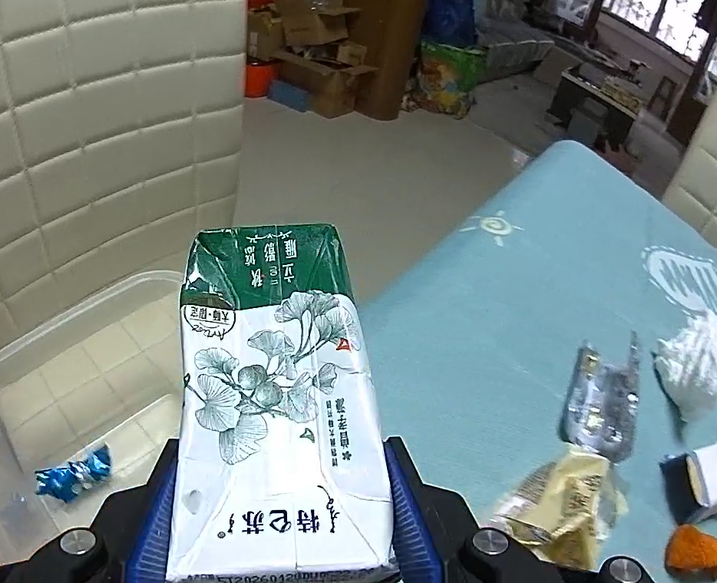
camera to the point at (34,204) longer than camera to the point at (554,421)? (yes/no) yes
Give the depth of the point at (168,563) relative to the camera. A rough figure will do. Tell me briefly. Somewhere near 79 mm.
Which one is farther, camera-wise: the point at (247,252) or the point at (477,365)? Tell me briefly. The point at (477,365), by depth.
Please report the distance between the lens and the point at (427,151). A rough figure will do. Answer in a sentence. The point at (427,151) sits about 2087 mm away.
Is the point at (666,163) in excess of 6200 mm from the lens? (yes/no) no
need distance the point at (427,151) to the point at (477,365)
A rough figure will do. Tell me briefly. Estimated: 1993 mm.
Could you tell me how far apart the point at (666,163) and the point at (554,421) really are? A rough figure will do. Answer in a sentence. I get 4275 mm.
